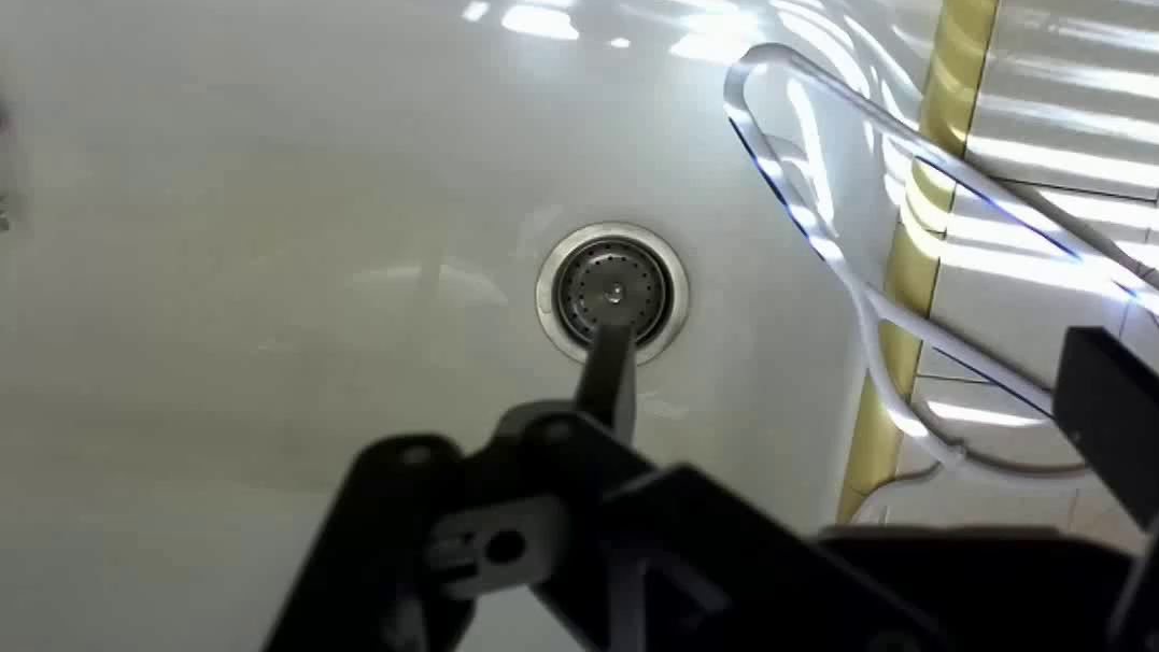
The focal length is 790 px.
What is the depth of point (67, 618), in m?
0.59
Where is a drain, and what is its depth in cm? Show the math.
Position in the image: (609, 282)
Endpoints: (537, 288), (687, 296)
Span in pixels = √((687 - 537)² + (296 - 288)²) = 150 px
Actual span ≈ 10.9 cm
Depth = focal length · actual span / span in pixels = 790 · 10.9 / 150 = 57.4 cm
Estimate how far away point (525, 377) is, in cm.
58.2
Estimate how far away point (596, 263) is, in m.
0.57
